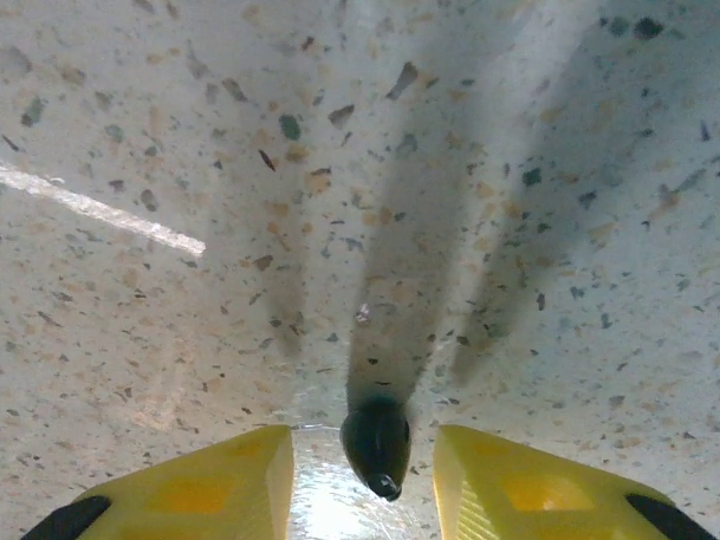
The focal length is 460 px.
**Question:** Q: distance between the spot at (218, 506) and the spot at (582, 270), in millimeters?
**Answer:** 67mm.

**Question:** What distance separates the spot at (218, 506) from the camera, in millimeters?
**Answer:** 71mm.

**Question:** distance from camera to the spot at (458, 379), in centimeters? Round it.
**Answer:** 9cm.

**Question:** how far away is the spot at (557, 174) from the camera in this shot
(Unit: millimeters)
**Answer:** 63mm.

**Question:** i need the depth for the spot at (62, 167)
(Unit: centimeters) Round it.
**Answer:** 7cm.

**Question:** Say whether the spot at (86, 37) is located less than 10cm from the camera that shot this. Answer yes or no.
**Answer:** Yes.

